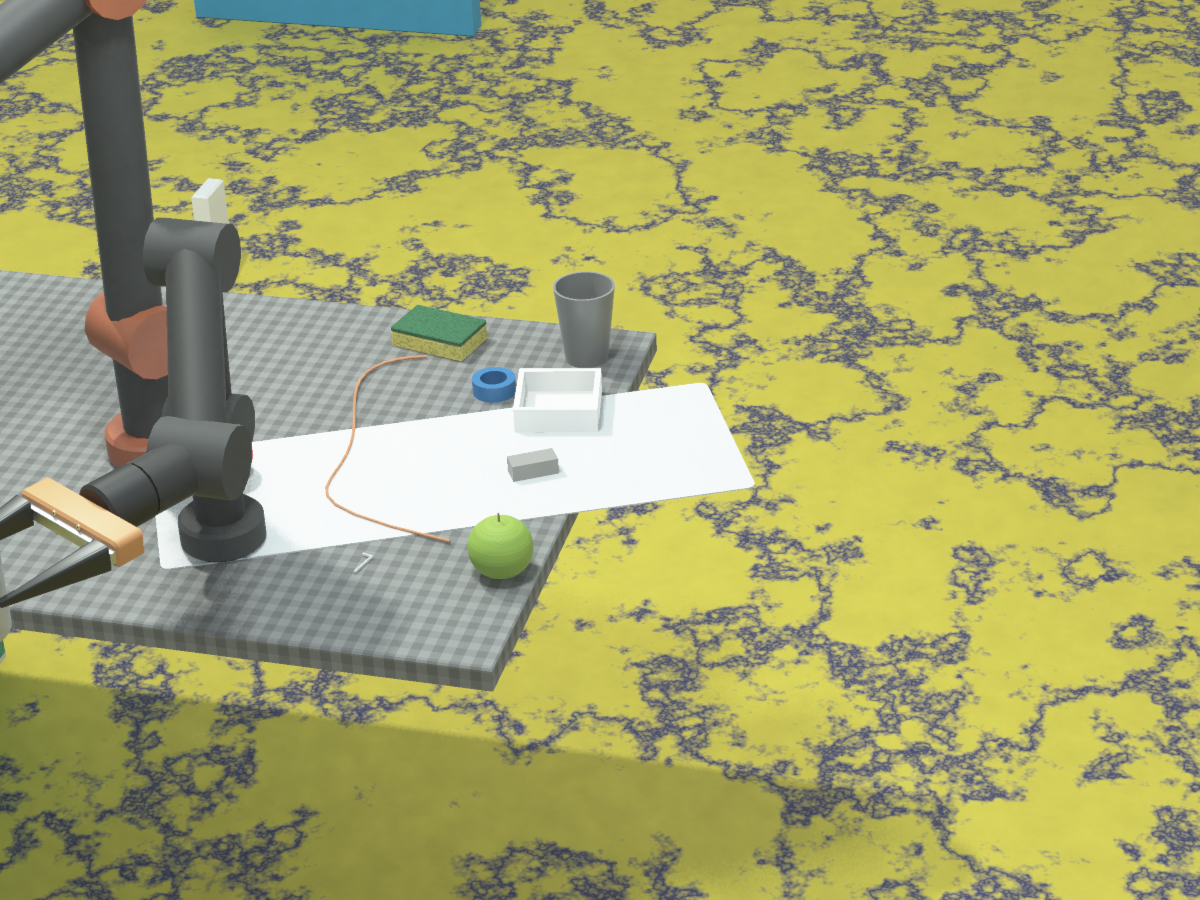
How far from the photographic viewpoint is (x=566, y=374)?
293.3cm

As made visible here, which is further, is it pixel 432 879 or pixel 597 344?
pixel 432 879

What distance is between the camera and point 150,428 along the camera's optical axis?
9.241ft

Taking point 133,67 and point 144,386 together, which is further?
point 144,386

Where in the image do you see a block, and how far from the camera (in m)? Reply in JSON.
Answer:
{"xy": [533, 464], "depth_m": 2.781}

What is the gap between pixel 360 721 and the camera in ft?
11.43

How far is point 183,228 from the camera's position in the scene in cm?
251.7

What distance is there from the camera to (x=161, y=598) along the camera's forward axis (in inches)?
103.13

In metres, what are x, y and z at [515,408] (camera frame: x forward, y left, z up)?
(2.862, 0.096, 0.047)

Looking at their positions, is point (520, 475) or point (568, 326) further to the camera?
point (568, 326)

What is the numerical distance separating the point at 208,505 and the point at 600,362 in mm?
564

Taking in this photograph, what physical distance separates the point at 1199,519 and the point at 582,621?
0.96 metres

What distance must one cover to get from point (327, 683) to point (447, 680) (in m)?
1.07

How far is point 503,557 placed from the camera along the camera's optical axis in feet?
8.50

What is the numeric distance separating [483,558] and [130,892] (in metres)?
0.89

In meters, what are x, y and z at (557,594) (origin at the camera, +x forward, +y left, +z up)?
(3.727, 0.063, -0.213)

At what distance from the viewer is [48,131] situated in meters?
5.21

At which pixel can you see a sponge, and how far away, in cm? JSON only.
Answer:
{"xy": [439, 332], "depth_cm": 303.0}

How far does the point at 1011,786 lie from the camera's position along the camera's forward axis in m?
3.32
